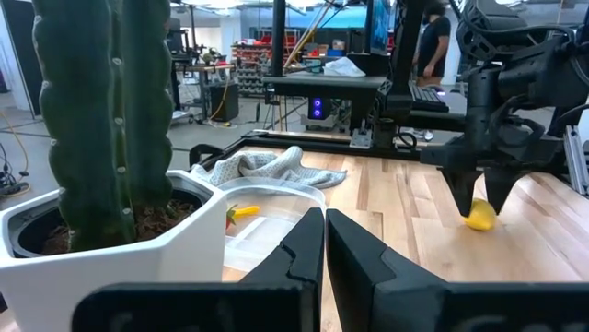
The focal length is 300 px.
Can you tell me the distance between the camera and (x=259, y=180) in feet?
1.882

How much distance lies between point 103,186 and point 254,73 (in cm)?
515.4

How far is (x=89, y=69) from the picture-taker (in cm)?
15.5

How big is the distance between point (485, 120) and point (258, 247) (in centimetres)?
34.6

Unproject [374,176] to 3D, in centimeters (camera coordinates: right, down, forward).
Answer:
(17.3, 1.7, 67.3)

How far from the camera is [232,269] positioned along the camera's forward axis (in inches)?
13.75

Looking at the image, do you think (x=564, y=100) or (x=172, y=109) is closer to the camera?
(x=172, y=109)

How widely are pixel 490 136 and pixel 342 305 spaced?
1.294 feet

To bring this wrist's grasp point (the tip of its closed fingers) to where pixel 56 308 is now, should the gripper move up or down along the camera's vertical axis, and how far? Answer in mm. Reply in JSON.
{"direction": "down", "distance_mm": 60}

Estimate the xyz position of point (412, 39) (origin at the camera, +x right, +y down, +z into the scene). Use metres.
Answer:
(0.240, -0.270, 0.616)

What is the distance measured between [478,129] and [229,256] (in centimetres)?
36.6

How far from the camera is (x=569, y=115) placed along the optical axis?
667mm

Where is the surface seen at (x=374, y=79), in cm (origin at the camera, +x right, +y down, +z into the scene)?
(31.8, -36.9, 122.9)

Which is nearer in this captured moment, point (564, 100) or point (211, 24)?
point (564, 100)

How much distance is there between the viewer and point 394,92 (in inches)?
26.54

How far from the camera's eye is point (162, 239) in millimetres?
182

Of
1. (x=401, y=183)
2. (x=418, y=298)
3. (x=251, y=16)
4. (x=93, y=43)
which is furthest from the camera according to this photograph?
(x=251, y=16)

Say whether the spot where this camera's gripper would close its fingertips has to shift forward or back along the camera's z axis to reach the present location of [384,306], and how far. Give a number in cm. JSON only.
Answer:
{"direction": "back", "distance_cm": 5.8}

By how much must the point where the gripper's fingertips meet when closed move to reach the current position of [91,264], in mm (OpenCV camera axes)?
(-124, 33, 53)

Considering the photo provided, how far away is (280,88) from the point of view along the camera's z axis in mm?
1276

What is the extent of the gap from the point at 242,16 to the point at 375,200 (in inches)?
193.97

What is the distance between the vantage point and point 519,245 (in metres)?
0.432

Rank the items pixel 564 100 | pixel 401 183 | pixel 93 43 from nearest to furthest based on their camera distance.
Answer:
pixel 93 43, pixel 564 100, pixel 401 183

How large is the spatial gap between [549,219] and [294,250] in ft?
2.029

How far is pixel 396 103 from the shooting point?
0.685 m

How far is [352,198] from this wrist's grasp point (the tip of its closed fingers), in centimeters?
47.0

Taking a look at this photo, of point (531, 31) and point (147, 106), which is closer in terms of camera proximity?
point (147, 106)
